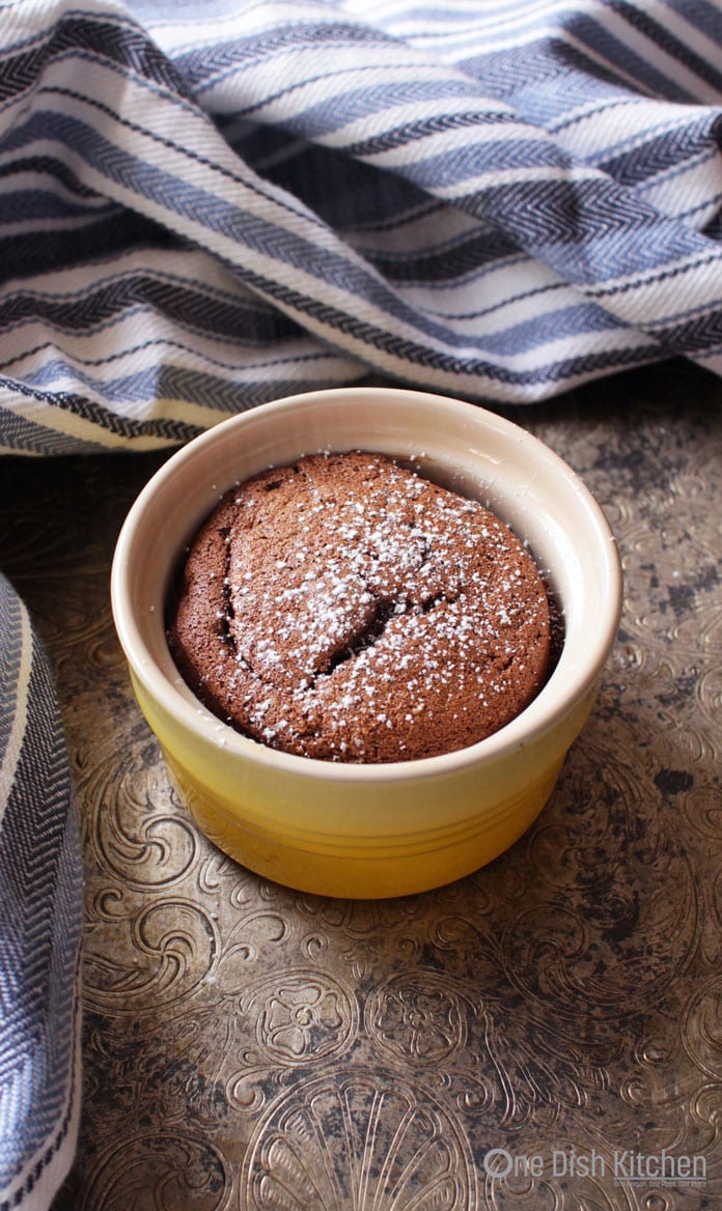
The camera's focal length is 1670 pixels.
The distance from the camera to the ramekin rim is 0.29 meters.
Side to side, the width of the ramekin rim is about 0.09 meters.
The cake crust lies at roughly 0.32 meters from the camera.
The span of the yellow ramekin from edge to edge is 0.10 meters.
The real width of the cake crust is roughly 0.07 meters.
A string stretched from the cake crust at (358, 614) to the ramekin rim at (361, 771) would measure 0.04 meters.
